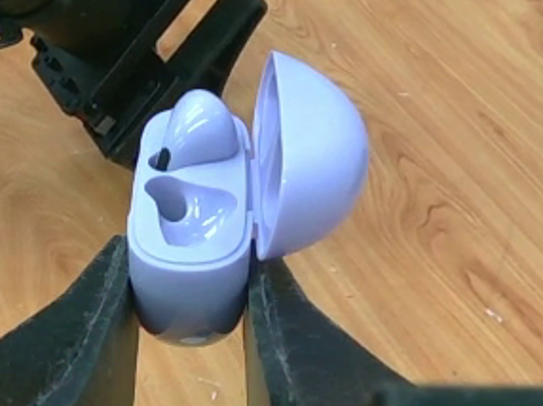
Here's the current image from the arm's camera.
The point at <266, 40> is at a depth of 50.5 cm.
In camera coordinates, the point at <473, 342> has a depth of 36.0 cm.
As for the point at <337, 313> and the point at <175, 177>, the farther away is the point at <337, 313>.
The point at <10, 270> appears at a camera distance of 36.8 cm.
The point at <131, 285> has a depth from the camera of 12.0 cm.
